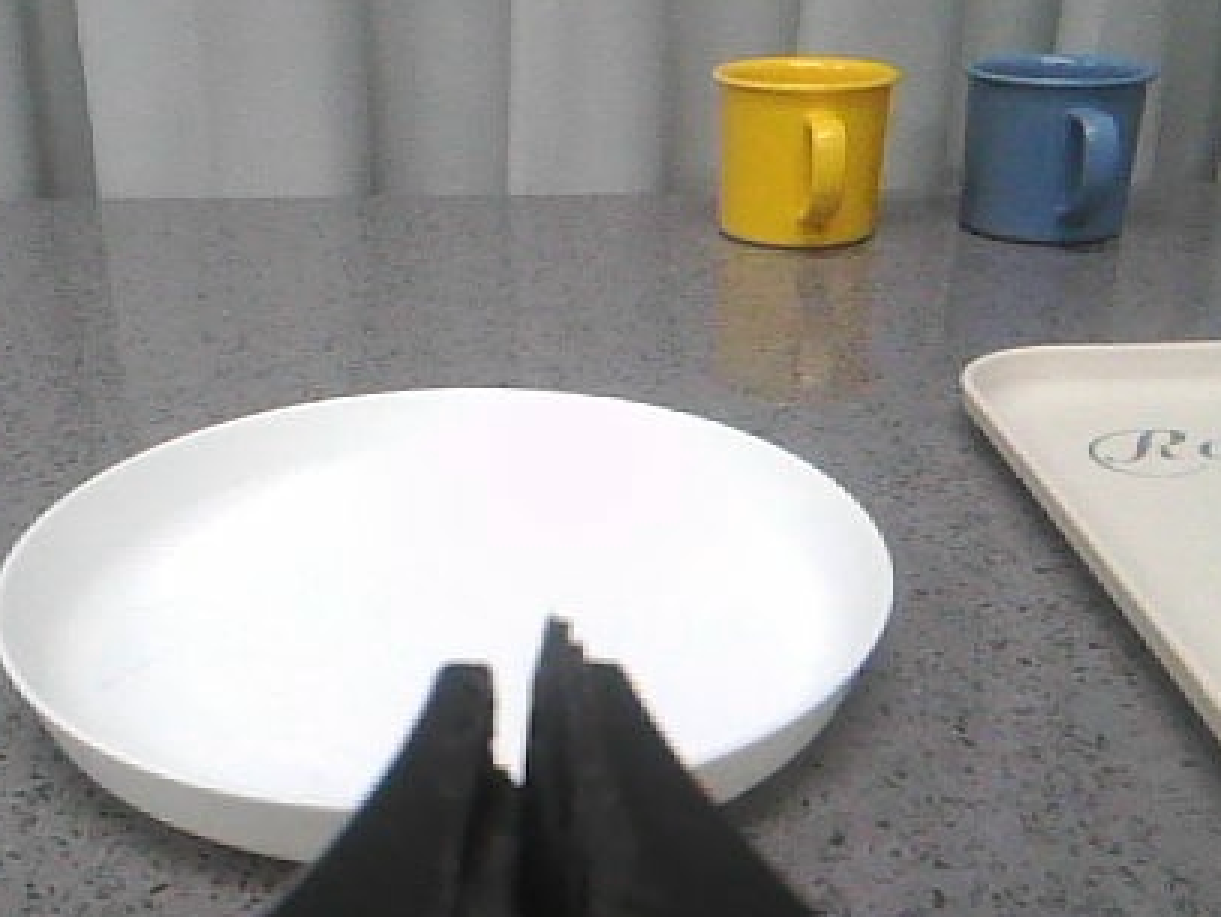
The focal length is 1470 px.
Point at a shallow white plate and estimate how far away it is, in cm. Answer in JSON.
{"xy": [326, 575], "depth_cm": 34.6}
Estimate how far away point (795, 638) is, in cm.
30.9
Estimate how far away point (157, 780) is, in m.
0.242
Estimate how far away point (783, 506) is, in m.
0.350
